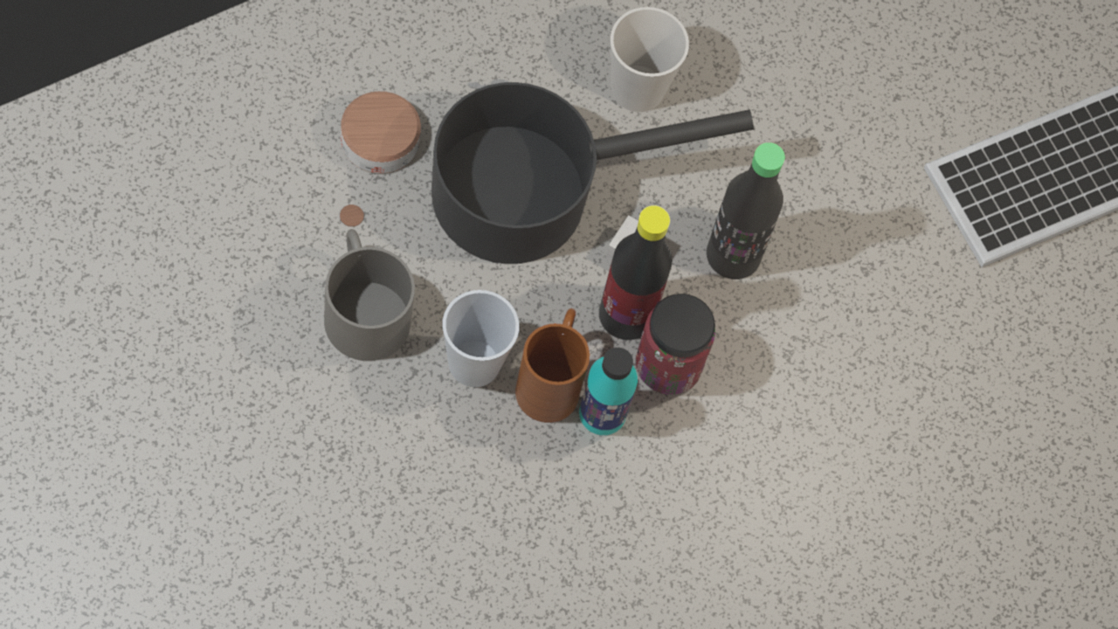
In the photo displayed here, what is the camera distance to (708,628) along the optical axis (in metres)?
2.703

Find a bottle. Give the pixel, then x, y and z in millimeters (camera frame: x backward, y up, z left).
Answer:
(637, 276), at (-2686, 38, -78)

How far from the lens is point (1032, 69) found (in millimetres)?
3000

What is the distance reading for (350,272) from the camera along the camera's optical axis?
2780 millimetres

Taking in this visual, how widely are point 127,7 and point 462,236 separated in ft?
4.283

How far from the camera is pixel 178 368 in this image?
276.1 centimetres

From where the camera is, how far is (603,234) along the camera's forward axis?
2868 mm

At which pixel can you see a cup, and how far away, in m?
[645,57], 2.935 m

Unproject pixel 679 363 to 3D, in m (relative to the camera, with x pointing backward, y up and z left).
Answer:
(-2.718, -0.050, -0.122)

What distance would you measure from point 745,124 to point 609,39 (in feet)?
0.785

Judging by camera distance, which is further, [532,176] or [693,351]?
[532,176]

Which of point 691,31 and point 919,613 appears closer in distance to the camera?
point 919,613

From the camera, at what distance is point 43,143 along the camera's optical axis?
9.345 ft

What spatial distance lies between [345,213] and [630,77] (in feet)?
1.097

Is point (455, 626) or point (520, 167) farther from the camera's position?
point (520, 167)

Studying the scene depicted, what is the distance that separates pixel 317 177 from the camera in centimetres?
286.3

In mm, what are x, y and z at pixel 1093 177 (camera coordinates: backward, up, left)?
(-2934, 149, -583)

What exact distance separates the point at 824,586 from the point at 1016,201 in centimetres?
49.2

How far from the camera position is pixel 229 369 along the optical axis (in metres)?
2.766
